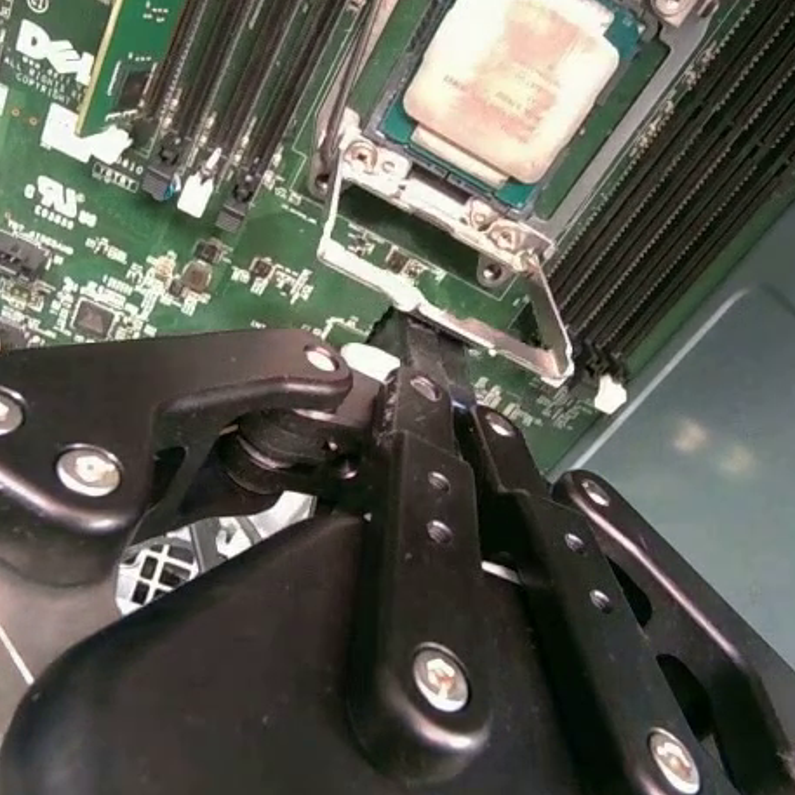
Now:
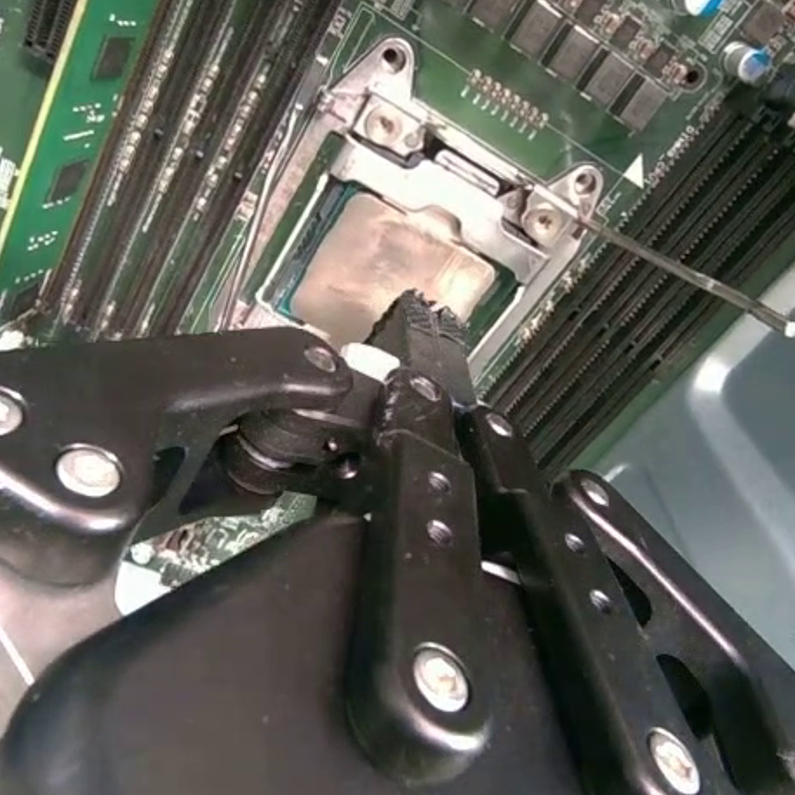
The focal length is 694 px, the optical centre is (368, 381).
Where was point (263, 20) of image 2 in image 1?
out of view
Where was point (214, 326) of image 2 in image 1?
[318, 139]
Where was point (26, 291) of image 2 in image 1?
[138, 74]
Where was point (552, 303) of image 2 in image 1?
[672, 104]
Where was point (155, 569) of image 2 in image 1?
hidden
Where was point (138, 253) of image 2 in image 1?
[243, 54]
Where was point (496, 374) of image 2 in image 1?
[609, 192]
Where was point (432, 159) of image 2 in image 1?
out of view
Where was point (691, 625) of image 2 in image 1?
on the gripper
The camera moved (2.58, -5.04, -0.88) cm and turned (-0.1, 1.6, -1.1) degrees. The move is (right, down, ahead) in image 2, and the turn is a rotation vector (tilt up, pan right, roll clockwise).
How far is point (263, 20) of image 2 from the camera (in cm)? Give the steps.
In image 1: out of view, so can't triangulate
Estimated depth ≈ 15.0 cm
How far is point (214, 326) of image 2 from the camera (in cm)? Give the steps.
In image 1: (318, 139)
Lens distortion: small
Without the rotation = (318, 139) rotated by (0.1, -1.6, 1.1) degrees = (303, 136)
Parallax in y = 136 − 326 = -190 px
Pixels from centre = 136 − 381 = -245 px
Depth = (focal length × move down − pixels from centre × move ahead) ÷ parallax = (694 × (-5.04) − (-245) × (-0.88)) ÷ (-190) = (-3497.76 − 215.6) ÷ (-190) = -3713.36 ÷ (-190) = 19.5 cm
